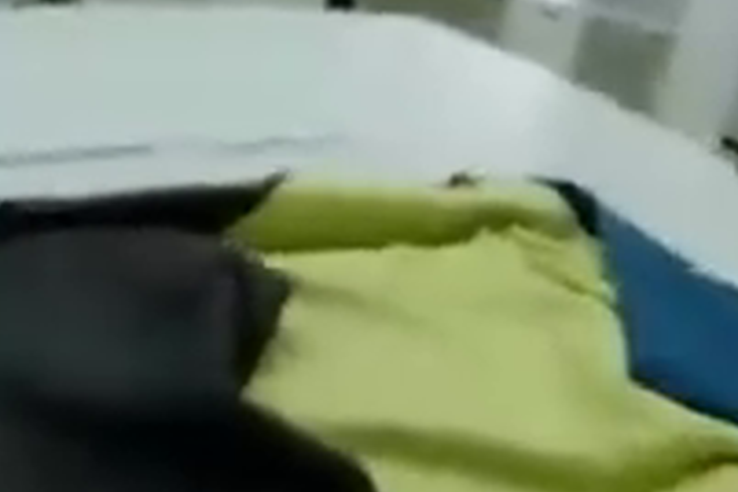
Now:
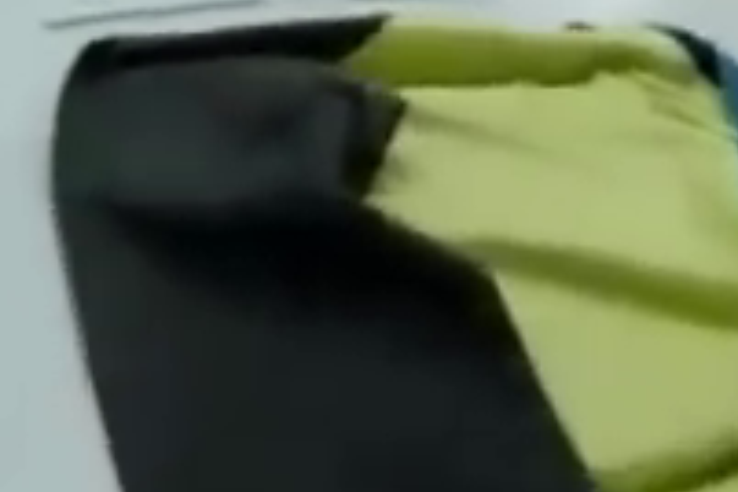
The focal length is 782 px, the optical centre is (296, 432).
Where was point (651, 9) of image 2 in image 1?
[535, 152]
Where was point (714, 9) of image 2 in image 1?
[597, 145]
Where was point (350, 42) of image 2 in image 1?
[239, 209]
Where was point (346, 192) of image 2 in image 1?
[232, 384]
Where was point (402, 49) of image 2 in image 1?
[290, 212]
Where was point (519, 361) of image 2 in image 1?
out of view
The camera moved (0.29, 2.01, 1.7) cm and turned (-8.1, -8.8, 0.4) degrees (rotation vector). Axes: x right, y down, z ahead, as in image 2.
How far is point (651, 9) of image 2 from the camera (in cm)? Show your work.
Match in image 1: (535, 152)
Lens distortion: too large to triangulate
Estimated depth ~ 48.3 cm
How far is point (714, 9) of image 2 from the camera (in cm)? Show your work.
Match in image 1: (597, 145)
Lens distortion: too large to triangulate
Estimated depth ~ 51.9 cm
